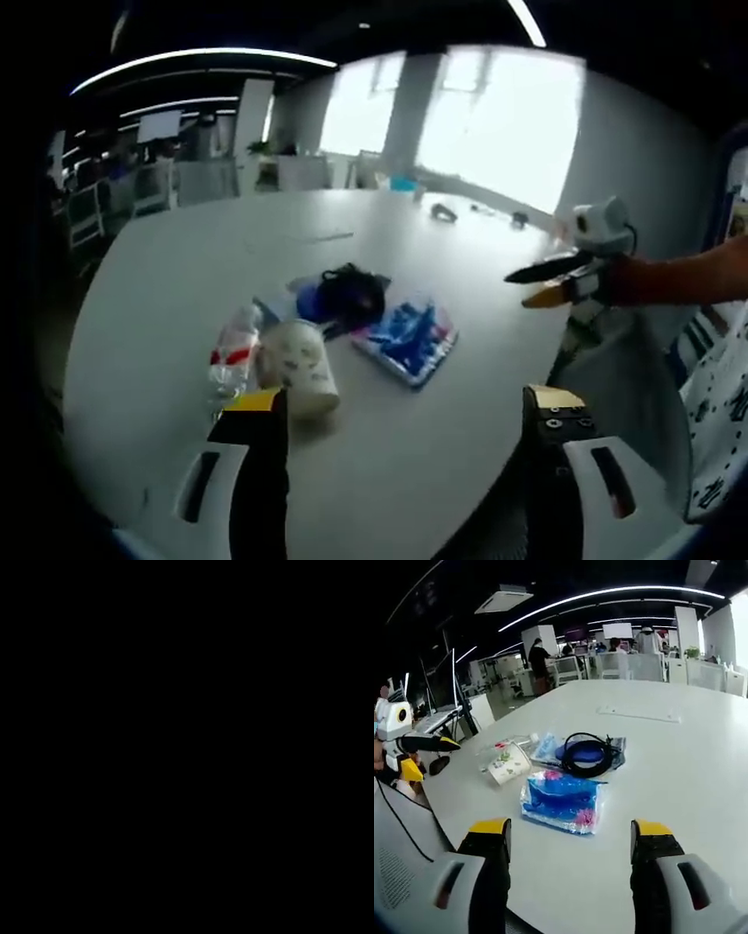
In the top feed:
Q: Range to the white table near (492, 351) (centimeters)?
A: Approximately 35.7 centimeters.
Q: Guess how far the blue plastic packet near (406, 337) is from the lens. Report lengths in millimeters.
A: Approximately 312 millimeters.
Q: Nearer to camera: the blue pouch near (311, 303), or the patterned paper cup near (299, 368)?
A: The patterned paper cup.
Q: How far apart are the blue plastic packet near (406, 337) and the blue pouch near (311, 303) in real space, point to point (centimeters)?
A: Approximately 15.2 centimeters.
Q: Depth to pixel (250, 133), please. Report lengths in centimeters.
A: Approximately 401.9 centimeters.
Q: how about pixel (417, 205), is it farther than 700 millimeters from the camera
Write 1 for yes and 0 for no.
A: 1
